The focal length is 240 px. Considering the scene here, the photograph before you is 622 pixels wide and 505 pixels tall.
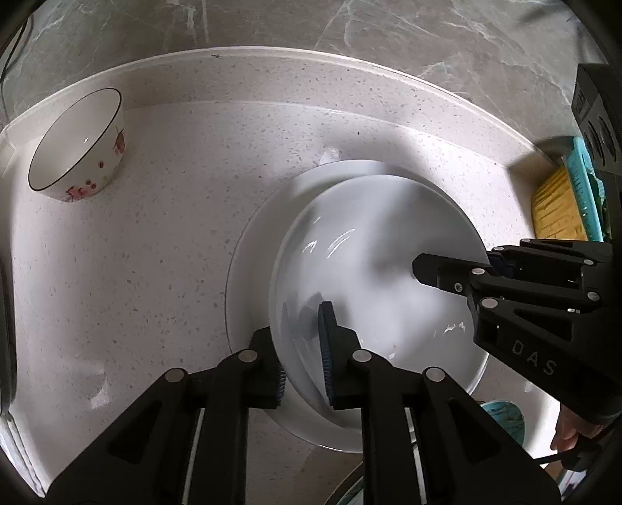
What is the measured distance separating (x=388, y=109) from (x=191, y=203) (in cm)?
22.9

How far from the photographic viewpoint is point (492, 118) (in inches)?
8.32

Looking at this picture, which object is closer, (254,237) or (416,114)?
(254,237)

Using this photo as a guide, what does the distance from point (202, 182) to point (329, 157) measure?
0.116 metres

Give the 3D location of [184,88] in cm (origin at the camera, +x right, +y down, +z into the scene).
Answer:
(-13.4, -18.4, 19.2)

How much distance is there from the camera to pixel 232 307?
12.2 centimetres

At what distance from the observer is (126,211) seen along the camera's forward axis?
0.544 ft

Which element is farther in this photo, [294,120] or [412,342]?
[294,120]

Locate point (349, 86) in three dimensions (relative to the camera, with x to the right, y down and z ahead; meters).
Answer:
(0.045, -0.177, 0.205)

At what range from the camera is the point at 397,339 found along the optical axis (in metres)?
0.138

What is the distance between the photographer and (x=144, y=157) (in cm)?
18.3

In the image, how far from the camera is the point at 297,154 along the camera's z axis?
8.18 inches

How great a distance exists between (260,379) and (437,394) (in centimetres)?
5.6

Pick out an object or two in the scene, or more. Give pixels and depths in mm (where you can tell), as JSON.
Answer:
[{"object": "speckled countertop", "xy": [175, 241], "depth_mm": 166}, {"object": "large white plate", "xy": [253, 272], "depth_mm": 128}, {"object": "white bowl", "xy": [373, 295], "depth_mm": 137}, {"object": "teal basket", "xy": [583, 187]}]

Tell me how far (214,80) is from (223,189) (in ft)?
0.432

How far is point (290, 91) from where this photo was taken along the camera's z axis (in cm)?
21.2

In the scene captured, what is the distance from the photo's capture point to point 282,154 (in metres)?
0.205
